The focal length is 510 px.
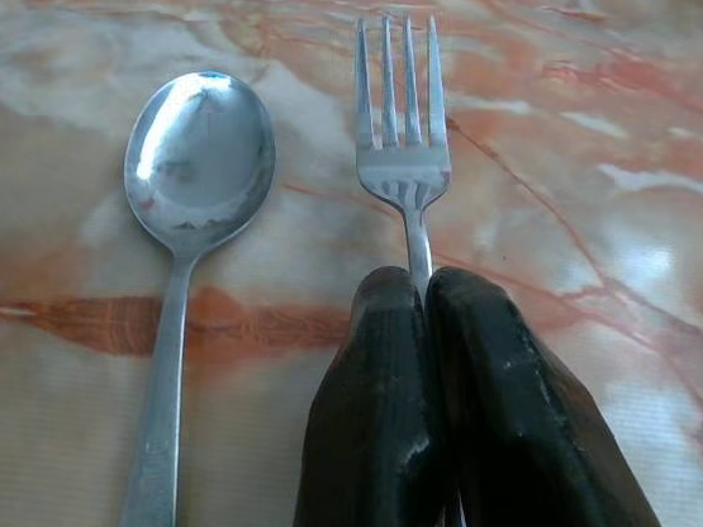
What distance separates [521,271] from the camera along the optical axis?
12.2cm

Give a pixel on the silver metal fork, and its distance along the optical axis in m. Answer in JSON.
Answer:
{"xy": [403, 169], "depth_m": 0.136}

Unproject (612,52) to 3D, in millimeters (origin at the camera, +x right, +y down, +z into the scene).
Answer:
(101, -81, 189)

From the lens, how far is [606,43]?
192mm

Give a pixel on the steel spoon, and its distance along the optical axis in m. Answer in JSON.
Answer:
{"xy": [193, 190], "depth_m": 0.119}

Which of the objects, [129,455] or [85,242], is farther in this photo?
[85,242]

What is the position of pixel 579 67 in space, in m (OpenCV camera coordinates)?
(0.084, -0.072, 0.181)

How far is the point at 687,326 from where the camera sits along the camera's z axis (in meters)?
0.114

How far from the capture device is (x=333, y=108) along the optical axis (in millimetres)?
156

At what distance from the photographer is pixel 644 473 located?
0.307 feet

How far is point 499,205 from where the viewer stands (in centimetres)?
13.4

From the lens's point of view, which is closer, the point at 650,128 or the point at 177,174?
the point at 177,174

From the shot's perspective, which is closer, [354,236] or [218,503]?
[218,503]

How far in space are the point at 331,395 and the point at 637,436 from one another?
6.5cm

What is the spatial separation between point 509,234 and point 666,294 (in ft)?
0.130

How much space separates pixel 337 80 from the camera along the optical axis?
0.167m

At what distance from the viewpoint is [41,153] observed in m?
0.139

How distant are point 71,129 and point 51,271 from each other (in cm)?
5.1

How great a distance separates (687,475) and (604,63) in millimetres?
149
